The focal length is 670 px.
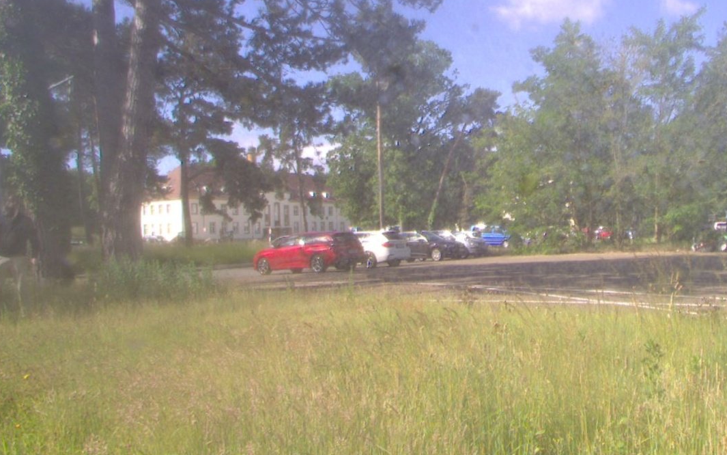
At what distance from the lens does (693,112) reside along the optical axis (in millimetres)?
29124

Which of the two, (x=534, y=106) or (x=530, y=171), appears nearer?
(x=530, y=171)

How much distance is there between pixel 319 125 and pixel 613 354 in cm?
1376

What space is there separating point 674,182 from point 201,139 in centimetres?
2791

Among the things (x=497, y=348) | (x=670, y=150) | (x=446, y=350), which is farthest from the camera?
(x=670, y=150)

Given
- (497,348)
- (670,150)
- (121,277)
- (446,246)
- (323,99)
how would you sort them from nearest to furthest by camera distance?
(497,348) → (121,277) → (323,99) → (670,150) → (446,246)

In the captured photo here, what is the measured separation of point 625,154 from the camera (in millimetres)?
27747

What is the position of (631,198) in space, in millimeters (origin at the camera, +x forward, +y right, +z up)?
(29579, 12354, 1306)

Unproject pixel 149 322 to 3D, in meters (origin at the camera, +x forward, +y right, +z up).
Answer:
(8.86, -2.60, -1.15)

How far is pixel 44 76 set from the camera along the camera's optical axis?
47.9ft

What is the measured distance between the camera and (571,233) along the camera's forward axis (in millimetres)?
32202

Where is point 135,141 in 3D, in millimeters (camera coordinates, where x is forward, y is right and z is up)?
(14689, -4556, 1680)

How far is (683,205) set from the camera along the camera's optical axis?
85.9 feet

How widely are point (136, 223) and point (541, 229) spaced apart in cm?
1872

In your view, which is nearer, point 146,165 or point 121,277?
point 121,277

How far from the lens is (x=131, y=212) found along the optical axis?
14.6m

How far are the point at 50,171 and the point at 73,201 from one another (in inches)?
28.4

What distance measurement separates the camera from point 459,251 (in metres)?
30.3

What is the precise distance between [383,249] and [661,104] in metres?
14.0

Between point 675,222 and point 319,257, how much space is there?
1573 cm

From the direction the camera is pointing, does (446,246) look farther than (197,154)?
No

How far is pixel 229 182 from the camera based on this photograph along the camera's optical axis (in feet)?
135

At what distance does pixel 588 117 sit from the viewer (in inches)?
1135
